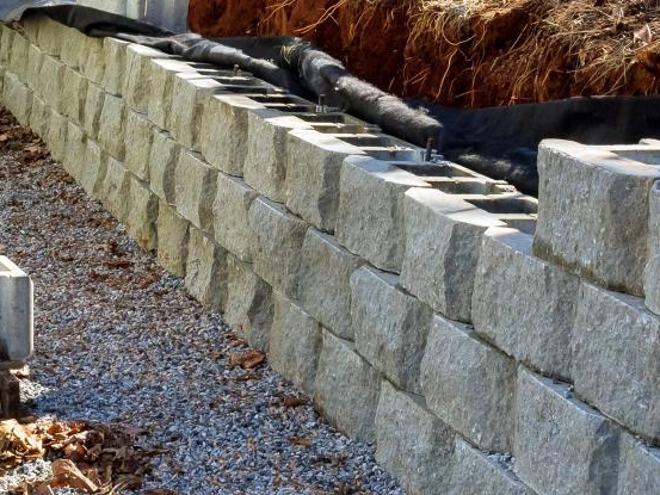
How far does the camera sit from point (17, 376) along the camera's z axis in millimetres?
6954

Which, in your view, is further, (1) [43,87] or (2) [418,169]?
(1) [43,87]

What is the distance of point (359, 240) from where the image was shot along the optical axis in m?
6.04

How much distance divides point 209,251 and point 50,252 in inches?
74.2

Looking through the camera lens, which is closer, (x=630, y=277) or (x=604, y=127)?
(x=630, y=277)

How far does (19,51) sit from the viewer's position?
13271 mm

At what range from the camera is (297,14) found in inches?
387

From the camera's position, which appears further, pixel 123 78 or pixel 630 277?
pixel 123 78

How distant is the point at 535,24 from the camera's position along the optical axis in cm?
752

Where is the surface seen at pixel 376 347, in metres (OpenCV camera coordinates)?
(0.20, 0.44, 5.88)

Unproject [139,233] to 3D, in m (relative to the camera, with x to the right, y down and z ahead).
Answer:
(-1.37, -0.10, 9.73)

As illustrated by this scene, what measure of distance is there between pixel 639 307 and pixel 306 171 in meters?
2.77

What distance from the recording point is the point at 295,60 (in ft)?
28.8

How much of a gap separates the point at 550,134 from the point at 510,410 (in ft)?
6.42

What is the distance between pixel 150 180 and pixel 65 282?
3.04ft

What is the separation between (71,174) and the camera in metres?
11.5

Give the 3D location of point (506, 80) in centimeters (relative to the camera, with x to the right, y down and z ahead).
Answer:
(99, -94, 749)

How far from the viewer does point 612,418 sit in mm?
4188

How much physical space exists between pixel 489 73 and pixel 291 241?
166cm

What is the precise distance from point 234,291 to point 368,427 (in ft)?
6.43

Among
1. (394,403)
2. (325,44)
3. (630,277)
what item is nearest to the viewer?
(630,277)

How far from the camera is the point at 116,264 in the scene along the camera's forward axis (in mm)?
9333

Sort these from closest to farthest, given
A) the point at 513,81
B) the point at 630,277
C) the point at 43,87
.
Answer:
the point at 630,277
the point at 513,81
the point at 43,87
